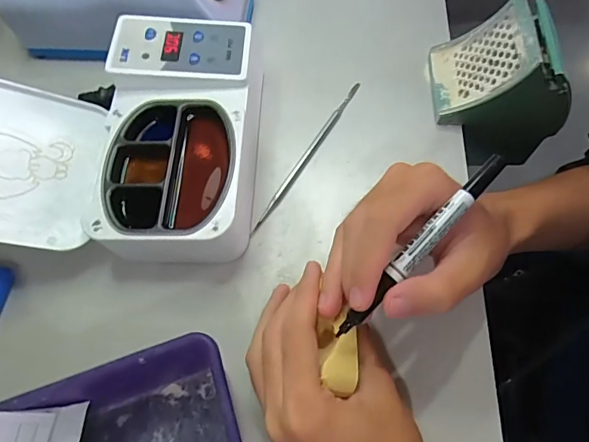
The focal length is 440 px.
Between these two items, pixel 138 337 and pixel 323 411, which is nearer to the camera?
pixel 323 411

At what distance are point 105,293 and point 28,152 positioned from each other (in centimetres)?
12.1

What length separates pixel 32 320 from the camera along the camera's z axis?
13.62 inches

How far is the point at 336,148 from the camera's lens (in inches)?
14.41

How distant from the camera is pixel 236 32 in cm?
35.3

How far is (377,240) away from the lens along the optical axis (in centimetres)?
22.7

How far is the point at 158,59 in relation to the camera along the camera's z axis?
34.0cm

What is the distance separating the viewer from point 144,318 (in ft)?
1.100

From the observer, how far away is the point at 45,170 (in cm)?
33.6

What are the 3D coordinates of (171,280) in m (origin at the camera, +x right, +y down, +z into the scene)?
(-0.094, 0.046, 0.340)

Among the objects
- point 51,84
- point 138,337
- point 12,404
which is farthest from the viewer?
point 51,84

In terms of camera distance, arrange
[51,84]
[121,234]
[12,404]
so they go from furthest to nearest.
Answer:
[51,84] → [121,234] → [12,404]

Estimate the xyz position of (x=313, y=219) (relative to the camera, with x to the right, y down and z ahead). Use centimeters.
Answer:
(1.5, -0.2, 34.7)

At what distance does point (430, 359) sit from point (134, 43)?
328 millimetres

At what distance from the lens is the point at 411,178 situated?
24.3cm

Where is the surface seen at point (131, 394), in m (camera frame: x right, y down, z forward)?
(-0.112, 0.119, 0.308)

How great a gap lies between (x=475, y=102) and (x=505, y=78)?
0.029m

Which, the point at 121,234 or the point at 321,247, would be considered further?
the point at 321,247

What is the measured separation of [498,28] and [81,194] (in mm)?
353

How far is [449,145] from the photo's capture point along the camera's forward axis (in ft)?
1.194

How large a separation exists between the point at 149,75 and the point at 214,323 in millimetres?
196

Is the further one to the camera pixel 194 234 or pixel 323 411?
pixel 194 234

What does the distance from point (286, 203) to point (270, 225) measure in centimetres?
2.2
